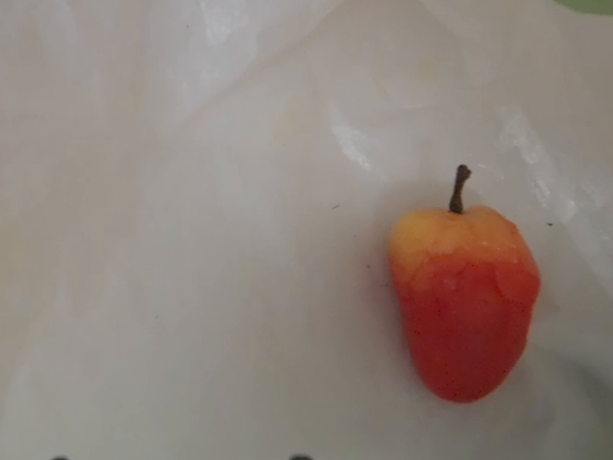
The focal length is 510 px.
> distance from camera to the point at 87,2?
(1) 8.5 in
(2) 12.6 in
(1)
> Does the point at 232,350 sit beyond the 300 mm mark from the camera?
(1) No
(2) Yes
(1)
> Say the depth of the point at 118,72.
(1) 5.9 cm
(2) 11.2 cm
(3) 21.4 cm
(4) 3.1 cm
(3)
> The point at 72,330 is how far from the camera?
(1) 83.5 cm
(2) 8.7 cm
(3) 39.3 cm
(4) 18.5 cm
(4)
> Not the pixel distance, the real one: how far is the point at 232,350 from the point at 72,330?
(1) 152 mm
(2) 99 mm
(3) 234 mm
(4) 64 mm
(4)
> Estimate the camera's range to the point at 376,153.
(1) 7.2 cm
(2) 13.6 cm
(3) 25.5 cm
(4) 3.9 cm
(3)
